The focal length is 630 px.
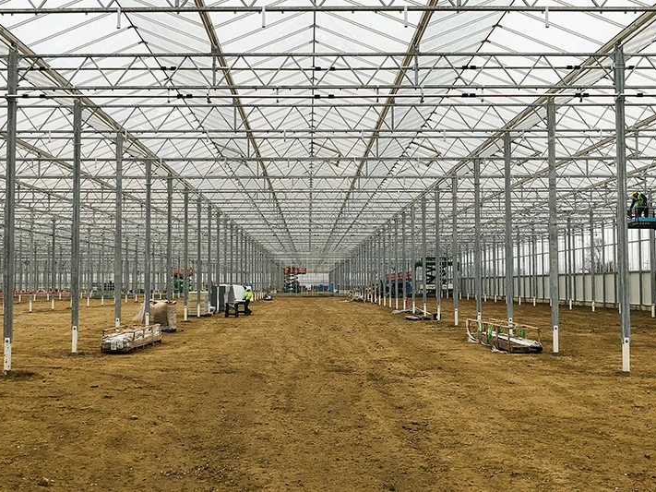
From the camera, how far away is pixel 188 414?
9578 mm

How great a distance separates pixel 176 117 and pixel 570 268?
33889 millimetres

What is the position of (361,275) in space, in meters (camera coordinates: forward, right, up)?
(64.64, 3.37, -3.02)

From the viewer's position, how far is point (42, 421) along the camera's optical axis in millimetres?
8960

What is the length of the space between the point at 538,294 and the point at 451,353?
3951 centimetres

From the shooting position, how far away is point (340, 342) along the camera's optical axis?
20664mm

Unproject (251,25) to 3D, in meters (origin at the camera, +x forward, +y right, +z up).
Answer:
(15.45, -1.88, 5.41)

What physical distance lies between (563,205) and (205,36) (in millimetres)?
31502

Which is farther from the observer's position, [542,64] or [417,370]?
[542,64]

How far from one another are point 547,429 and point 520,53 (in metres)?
9.81

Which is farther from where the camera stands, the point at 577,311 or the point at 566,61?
the point at 577,311

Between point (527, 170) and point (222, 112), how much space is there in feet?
49.0

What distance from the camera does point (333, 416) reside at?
9460mm

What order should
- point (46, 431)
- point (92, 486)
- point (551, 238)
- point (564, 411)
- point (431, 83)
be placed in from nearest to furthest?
point (92, 486)
point (46, 431)
point (564, 411)
point (551, 238)
point (431, 83)

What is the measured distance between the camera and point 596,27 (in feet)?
50.4

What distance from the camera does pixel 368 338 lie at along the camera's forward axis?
72.2ft

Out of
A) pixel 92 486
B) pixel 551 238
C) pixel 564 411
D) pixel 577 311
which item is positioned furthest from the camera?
pixel 577 311

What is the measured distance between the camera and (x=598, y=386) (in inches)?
479

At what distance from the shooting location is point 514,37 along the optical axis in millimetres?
16134

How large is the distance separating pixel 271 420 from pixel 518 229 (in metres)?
46.1

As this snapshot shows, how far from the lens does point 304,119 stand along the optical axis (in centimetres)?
2325

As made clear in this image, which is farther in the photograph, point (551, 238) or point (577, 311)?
point (577, 311)

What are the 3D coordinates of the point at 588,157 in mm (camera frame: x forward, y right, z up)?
(22868, 9286, 3164)
